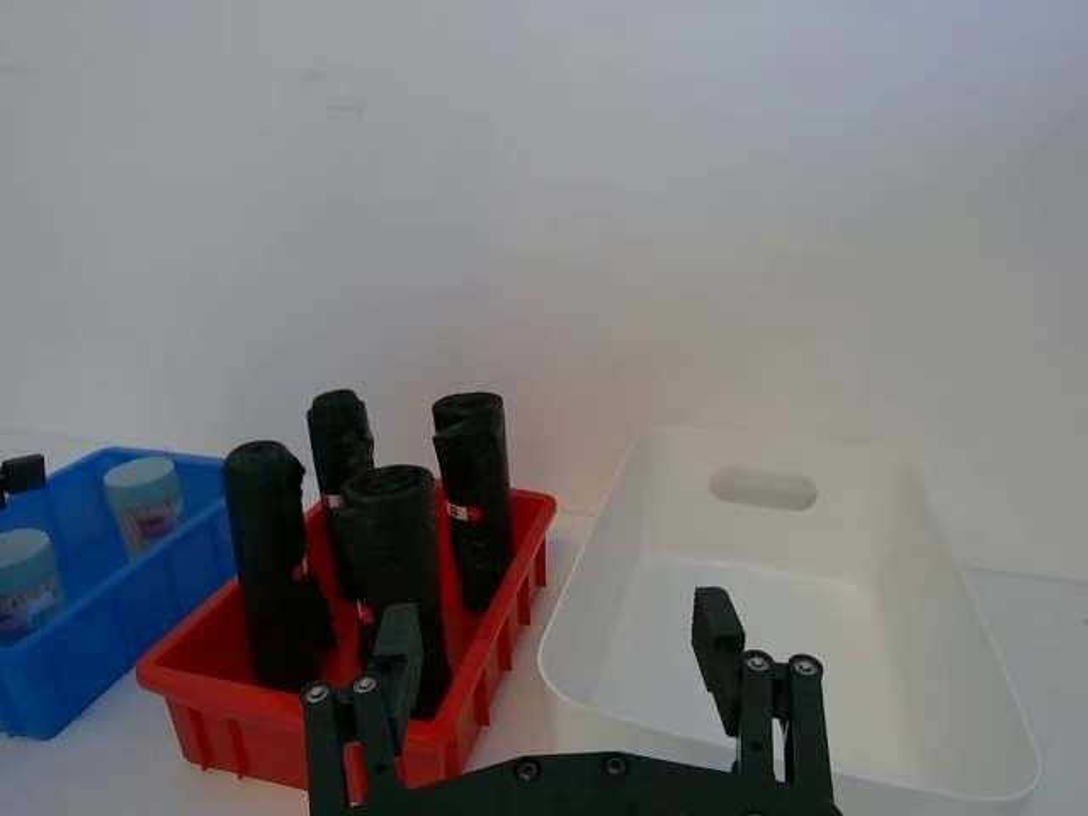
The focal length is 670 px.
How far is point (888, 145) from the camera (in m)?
0.443
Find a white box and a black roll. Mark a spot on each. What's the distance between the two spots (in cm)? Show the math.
White box: pixel (828, 553), depth ≈ 50.1 cm
Black roll: pixel (470, 420), depth ≈ 42.5 cm
Gap across the image ≈ 28.0 cm
Depth gap = 50.1 − 42.5 = 7.6 cm
Straight-line distance = √(gap across the image² + depth gap²) = √(28.0² + 7.6²) = 29.0 cm
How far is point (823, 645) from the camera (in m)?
0.448
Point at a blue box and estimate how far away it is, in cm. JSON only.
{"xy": [123, 602], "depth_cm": 42.5}
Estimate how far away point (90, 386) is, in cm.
73.9
